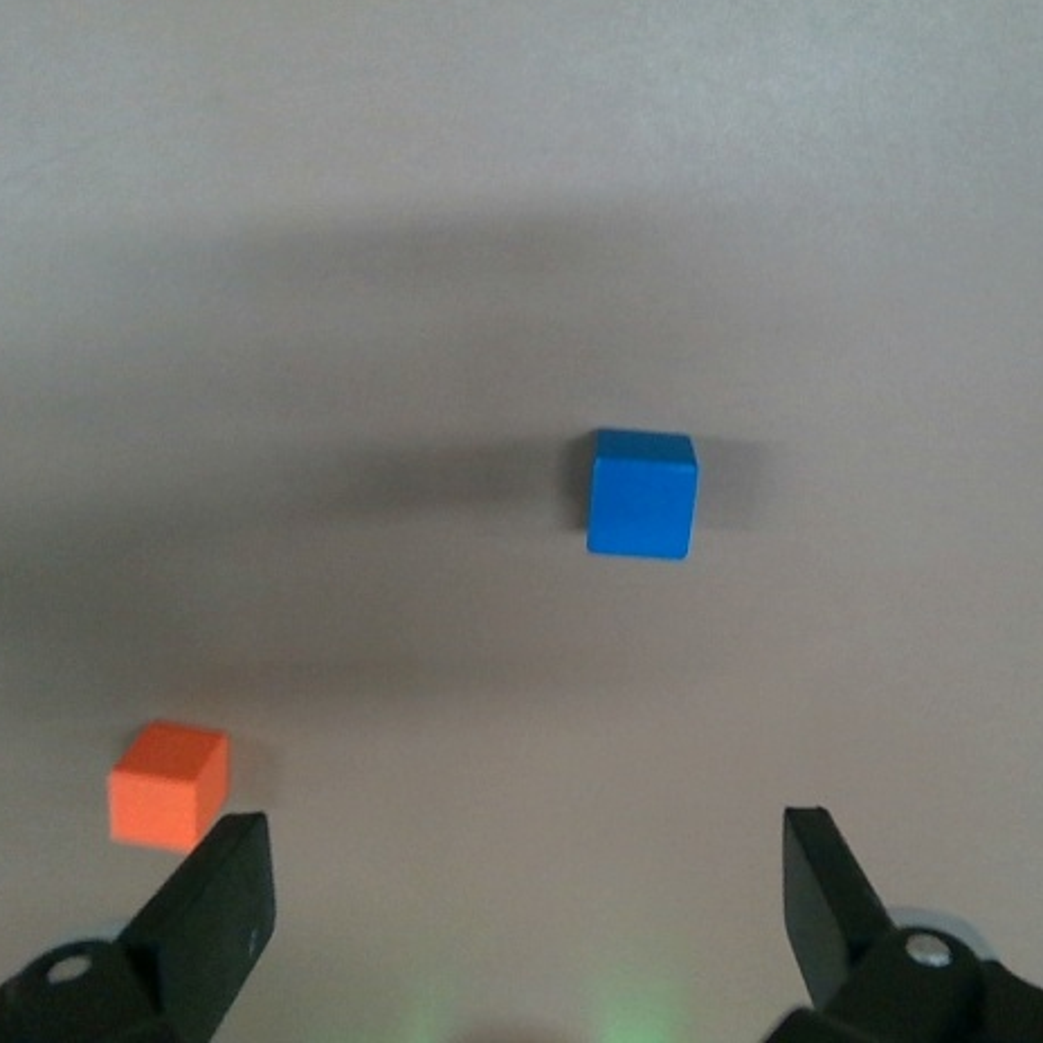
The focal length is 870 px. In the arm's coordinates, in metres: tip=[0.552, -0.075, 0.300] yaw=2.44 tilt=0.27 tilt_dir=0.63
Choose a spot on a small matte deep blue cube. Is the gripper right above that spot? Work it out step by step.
Small matte deep blue cube: pixel (648, 470)
Spot straight below the gripper: (596, 404)
Error right in the picture ≈ 0.027 m
Error up in the picture ≈ -0.019 m
Picture right, in the arm's axes = (cos(yaw), sin(yaw)) = (cos(2.44), sin(2.44)) = (-0.764, 0.645)
Picture up, in the arm's axes = (-sin(yaw), cos(yaw)) = (-0.645, -0.764)
Move = error right * picture right + error up * picture up = 0.027 * (-0.764, 0.645) + (-0.019) * (-0.645, -0.764) = (-0.008, 0.032) m
Goal = tip + move = (0.552, -0.075) + (-0.008, 0.032) = (0.544, -0.043) m
Length of the move = sqrt((-0.008)^2 + 0.032^2) = 0.033 m
Lined up (within 0.02 m)? 0.033 >= 0.02, so no
